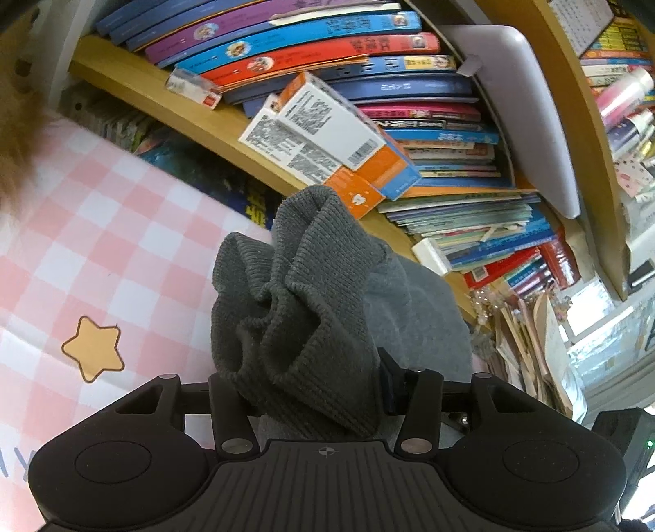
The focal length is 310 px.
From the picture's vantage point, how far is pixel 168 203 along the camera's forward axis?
203 mm

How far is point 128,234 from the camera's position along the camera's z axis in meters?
0.167

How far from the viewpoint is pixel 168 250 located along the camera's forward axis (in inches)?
7.28

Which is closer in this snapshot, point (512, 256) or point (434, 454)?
point (434, 454)

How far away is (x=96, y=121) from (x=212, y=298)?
0.222 meters

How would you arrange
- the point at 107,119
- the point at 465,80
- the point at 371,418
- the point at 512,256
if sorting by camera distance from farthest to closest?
1. the point at 512,256
2. the point at 465,80
3. the point at 107,119
4. the point at 371,418

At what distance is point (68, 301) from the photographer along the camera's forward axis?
0.119m

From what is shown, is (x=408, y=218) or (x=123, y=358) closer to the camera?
(x=123, y=358)

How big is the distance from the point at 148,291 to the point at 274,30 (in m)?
0.246

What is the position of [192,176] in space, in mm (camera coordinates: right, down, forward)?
(-144, -113, 287)

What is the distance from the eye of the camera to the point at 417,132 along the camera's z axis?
0.287 m

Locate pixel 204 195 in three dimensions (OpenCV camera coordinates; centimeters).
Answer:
(-10.4, -7.3, 23.4)

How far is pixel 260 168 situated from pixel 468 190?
9.51 inches

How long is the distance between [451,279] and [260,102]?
357mm

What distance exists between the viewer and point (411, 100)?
0.264m

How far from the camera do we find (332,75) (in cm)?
24.5

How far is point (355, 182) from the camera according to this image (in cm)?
27.6

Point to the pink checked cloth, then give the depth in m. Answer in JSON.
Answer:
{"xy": [102, 229], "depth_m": 0.154}
